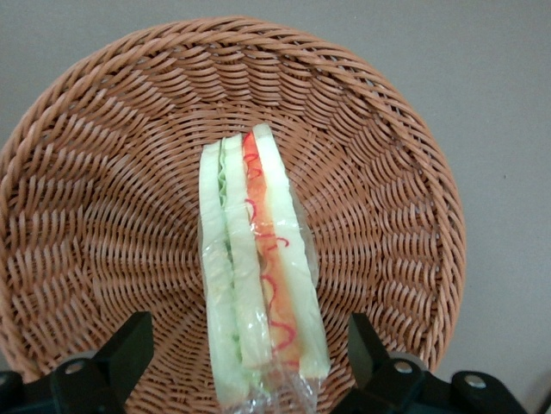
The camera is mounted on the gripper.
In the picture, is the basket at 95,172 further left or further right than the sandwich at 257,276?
left
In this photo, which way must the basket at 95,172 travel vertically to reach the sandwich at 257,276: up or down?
down
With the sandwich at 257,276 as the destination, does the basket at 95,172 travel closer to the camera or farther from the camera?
closer
